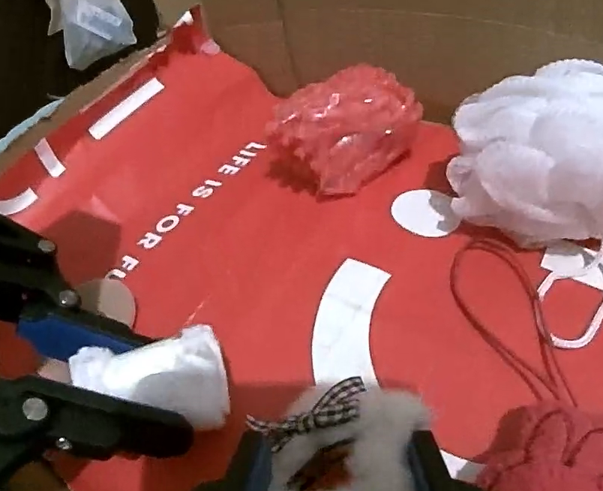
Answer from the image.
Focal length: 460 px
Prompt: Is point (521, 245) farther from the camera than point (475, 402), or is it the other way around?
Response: Point (521, 245), it's more distant.

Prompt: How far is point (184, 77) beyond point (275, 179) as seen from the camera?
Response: Estimated 2.1 inches.

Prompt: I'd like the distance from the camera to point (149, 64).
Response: Roughly 10.9 inches.

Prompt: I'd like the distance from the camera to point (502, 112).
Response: The depth is 6.0 inches.

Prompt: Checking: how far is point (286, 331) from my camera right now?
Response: Looks like 6.5 inches.

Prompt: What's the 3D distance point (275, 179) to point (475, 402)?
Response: About 6.0 inches apart.

